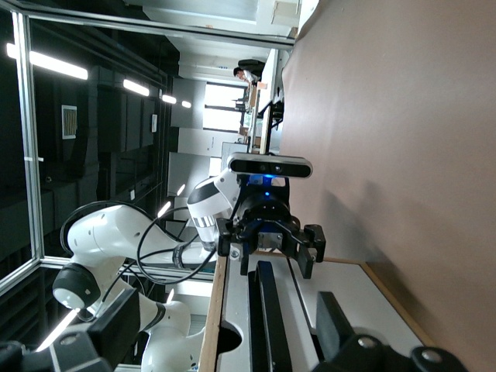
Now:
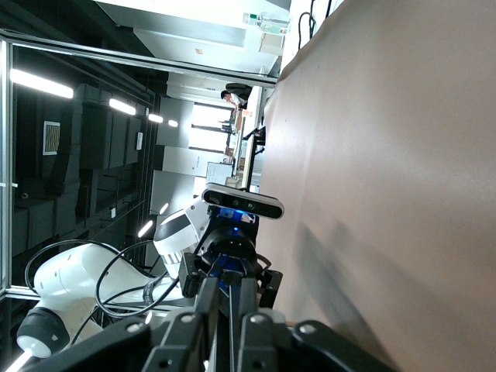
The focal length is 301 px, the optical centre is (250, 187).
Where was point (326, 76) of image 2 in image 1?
[353, 16]
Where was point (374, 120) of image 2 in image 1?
[412, 41]
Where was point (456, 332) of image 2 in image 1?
out of view
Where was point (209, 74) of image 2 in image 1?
[224, 38]
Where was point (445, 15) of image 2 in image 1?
out of view
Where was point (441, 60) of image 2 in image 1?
out of view
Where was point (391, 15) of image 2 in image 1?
out of view
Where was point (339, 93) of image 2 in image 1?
[368, 28]
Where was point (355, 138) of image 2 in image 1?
[389, 67]
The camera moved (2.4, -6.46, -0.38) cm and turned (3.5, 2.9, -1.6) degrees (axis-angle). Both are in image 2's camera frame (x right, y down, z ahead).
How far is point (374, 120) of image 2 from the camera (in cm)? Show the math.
Same point in image 1: (412, 41)
Lens distortion: small
With the camera's turn undone = (412, 41) rotated by (-3.5, -2.9, 1.6) degrees = (392, 70)
Parallax in y = 70 - 120 = -50 px
Pixels from centre = 70 - 187 = -117 px
Depth = (focal length * move down - pixels from centre * move ahead) / parallax = (301 * (-6.46) - (-117) * (-0.38)) / (-50) = (-1944.46 - 44.46) / (-50) = -1988.92 / (-50) = 39.8 cm
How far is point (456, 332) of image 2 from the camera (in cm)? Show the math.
Same point in image 1: out of view, so can't triangulate
Depth by eye ≈ 22.1 cm
